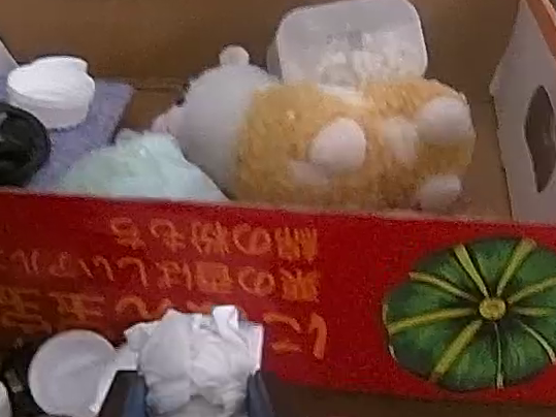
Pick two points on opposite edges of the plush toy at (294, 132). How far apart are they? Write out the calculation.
Actual size ≈ 13.2 cm
Endpoints: (168, 111), (469, 162)
Apparent size = √((469 - 168)² + (162 - 111)²) = 305 px
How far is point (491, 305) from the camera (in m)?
0.202
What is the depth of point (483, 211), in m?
0.309
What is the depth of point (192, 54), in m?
0.433
